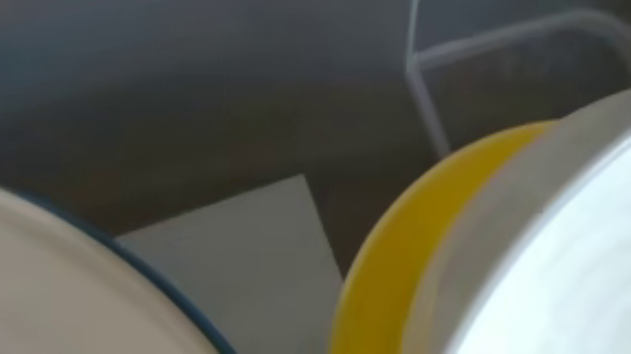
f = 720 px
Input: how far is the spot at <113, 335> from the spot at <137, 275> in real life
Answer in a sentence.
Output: Measured point to point, the spot at <137, 275> and the spot at <113, 335> are 1.8 cm apart.
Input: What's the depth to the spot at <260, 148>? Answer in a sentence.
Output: The camera is separated from the spot at <260, 148> by 20.9 cm.
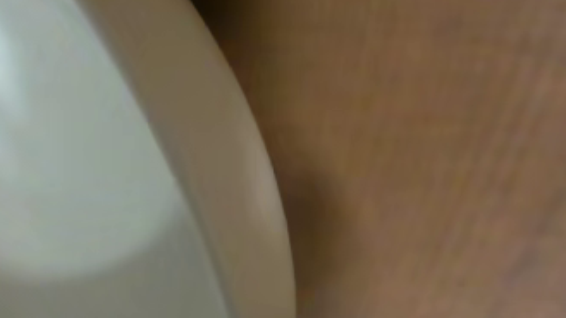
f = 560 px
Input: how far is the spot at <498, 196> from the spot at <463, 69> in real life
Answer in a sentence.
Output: Measured point to point, the spot at <463, 69> and the spot at <498, 196> are 2.8 cm apart.
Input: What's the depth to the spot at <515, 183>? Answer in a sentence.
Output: The camera is separated from the spot at <515, 183> by 11.5 cm.
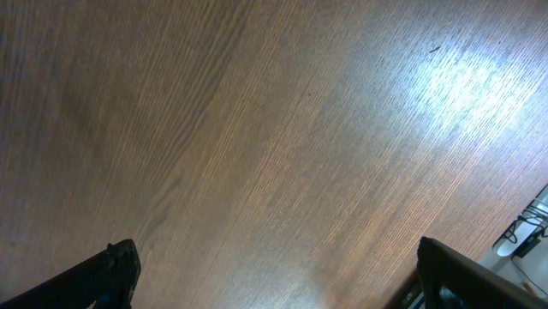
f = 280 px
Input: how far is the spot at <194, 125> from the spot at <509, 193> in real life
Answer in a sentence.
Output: Measured point to point, the spot at <509, 193> and the spot at <194, 125> are 36.4 cm apart.
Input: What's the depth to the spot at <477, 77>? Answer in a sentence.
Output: The camera is separated from the spot at <477, 77> by 27.2 cm.
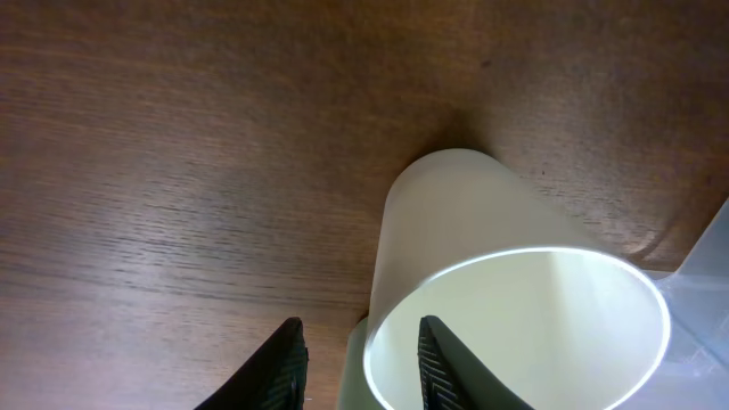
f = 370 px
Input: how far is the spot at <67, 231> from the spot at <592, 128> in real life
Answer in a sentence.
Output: Measured point to point, the spot at <592, 128> and the spot at <67, 231> are 24.1 cm apart.
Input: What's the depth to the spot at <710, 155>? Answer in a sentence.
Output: The camera is separated from the spot at <710, 155> by 15.5 cm.
